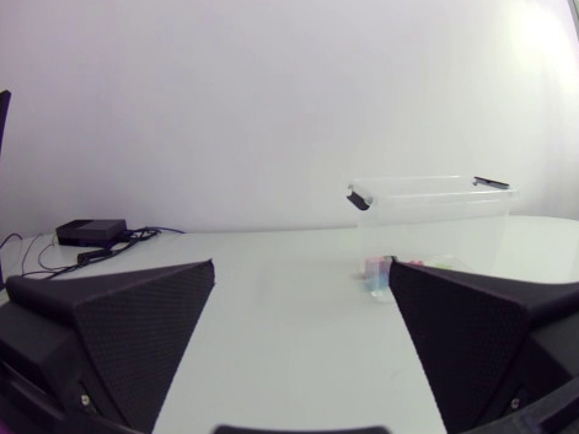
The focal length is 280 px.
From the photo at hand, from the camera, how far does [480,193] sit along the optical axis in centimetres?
35.2

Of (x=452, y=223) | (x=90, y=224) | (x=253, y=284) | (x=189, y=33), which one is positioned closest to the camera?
(x=452, y=223)

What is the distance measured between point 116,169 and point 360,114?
75.7cm

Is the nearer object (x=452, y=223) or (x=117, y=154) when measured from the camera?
(x=452, y=223)

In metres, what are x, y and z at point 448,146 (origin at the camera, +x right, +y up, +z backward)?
(0.490, 0.210, -0.742)

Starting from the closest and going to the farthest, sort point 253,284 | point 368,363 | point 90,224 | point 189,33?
point 368,363, point 253,284, point 189,33, point 90,224

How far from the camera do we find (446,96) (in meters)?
0.69

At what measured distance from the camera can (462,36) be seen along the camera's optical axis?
626 mm

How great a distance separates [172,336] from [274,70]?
29.06 inches

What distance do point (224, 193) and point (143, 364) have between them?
73.9cm

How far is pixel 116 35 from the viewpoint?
2.011ft

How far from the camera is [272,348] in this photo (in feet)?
1.10

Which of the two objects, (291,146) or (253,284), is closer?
(253,284)

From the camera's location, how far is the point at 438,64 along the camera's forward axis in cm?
66.2

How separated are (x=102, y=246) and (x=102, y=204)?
0.18 metres

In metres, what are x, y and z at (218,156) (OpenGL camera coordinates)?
(-0.199, 0.165, -0.745)

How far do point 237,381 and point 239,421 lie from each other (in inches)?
2.27

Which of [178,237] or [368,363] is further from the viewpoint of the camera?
[178,237]

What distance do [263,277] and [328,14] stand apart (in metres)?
0.70

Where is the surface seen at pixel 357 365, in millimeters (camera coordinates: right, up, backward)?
(78, -178, -291)

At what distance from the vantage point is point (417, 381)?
249mm

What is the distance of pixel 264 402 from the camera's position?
9.70 inches

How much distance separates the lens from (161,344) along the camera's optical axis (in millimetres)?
68
